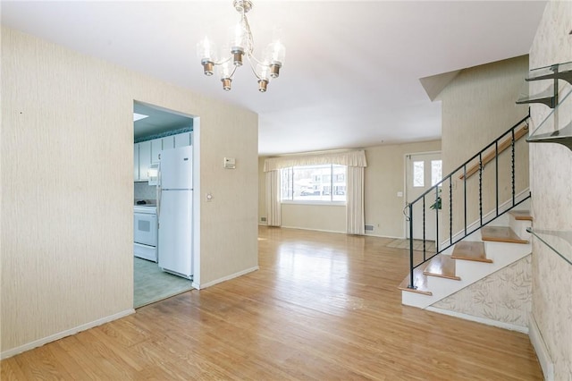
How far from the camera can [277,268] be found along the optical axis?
4.08 metres

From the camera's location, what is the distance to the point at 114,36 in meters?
2.00

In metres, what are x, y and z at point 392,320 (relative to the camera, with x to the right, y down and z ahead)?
(0.95, 1.16, 2.43)

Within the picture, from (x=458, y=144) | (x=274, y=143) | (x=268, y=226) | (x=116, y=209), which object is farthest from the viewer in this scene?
(x=268, y=226)

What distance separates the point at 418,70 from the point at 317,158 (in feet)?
16.9

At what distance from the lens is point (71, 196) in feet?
7.23

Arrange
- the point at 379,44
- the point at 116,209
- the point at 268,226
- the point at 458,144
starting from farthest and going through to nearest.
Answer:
1. the point at 268,226
2. the point at 458,144
3. the point at 116,209
4. the point at 379,44

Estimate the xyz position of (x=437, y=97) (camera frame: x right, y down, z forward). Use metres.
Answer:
(1.91, -1.16, 3.42)

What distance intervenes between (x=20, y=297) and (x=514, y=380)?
335 centimetres

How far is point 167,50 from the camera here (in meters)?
2.20

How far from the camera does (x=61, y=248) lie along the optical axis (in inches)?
84.7

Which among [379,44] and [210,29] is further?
[379,44]

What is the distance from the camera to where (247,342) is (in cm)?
210

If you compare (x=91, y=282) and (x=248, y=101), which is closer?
(x=91, y=282)

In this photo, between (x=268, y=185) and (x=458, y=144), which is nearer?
(x=458, y=144)

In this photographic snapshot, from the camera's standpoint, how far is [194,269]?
3301 millimetres

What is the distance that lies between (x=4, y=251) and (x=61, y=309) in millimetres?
601

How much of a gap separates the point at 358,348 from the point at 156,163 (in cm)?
422

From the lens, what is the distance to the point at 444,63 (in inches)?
93.3

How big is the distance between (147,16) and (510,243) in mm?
3217

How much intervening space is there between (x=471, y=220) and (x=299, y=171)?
543 cm

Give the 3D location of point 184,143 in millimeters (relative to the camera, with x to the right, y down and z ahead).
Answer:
(-1559, -721, 4180)

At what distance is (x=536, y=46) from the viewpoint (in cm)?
197
